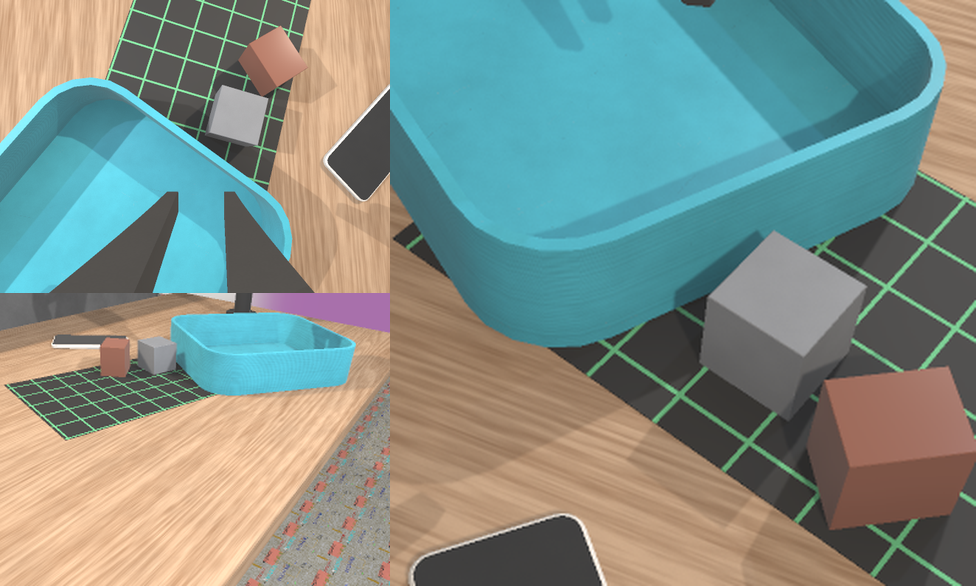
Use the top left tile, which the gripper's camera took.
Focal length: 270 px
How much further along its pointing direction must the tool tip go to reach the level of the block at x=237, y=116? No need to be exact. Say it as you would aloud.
Thirteen centimetres

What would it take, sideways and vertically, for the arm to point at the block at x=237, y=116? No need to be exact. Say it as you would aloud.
Right by three centimetres, up by four centimetres

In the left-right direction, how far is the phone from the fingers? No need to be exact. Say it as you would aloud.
Right by twenty-two centimetres

